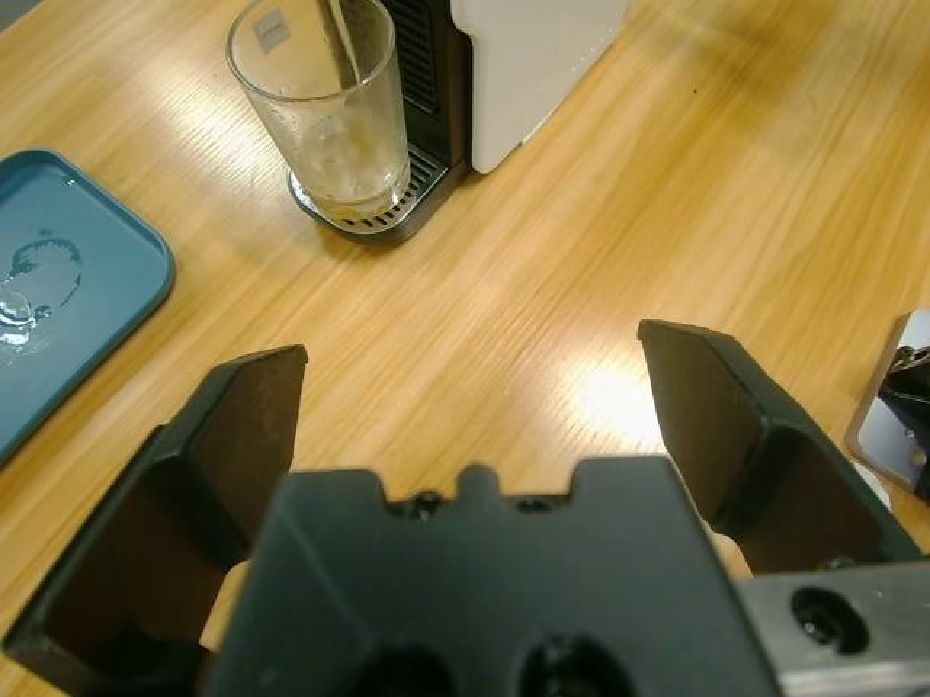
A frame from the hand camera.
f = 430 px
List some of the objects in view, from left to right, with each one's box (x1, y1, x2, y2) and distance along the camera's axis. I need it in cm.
blue tray: [0, 150, 174, 463], 26.6 cm
clear drinking glass: [227, 0, 410, 219], 23.8 cm
black and white coffee machine: [289, 0, 626, 244], 21.8 cm
silver metal device: [738, 562, 930, 697], 4.5 cm
silver metal device: [846, 309, 930, 491], 24.1 cm

